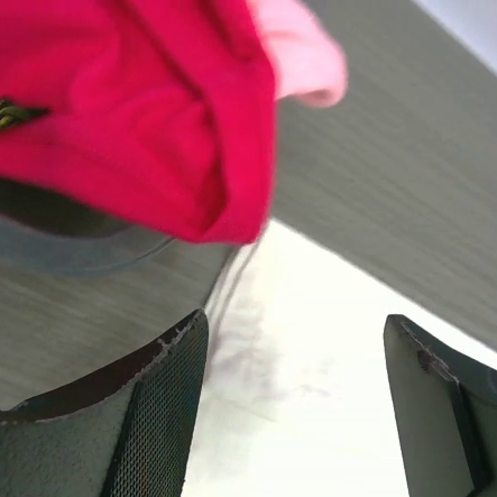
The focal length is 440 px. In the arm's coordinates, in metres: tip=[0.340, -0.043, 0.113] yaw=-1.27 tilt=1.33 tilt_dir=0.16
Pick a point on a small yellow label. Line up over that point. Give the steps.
Small yellow label: at (1, 112)
Spot straight below the gripper: (207, 375)
Error right in the picture ≈ -0.102 m
Error up in the picture ≈ 0.063 m
Picture right, in the arm's axes = (cos(yaw), sin(yaw)) = (cos(-1.27), sin(-1.27)) = (0.296, -0.955)
Picture up, in the arm's axes = (-sin(yaw), cos(yaw)) = (0.955, 0.296)
Move = error right * picture right + error up * picture up = -0.102 * (0.296, -0.955) + 0.063 * (0.955, 0.296) = (0.030, 0.116) m
Goal = tip + move = (0.340, -0.043) + (0.030, 0.116) = (0.370, 0.073) m
Length of the move = sqrt(0.030^2 + 0.116^2) = 0.120 m
Lined up before moving (within 0.02 m)? 0.120 >= 0.02, so no
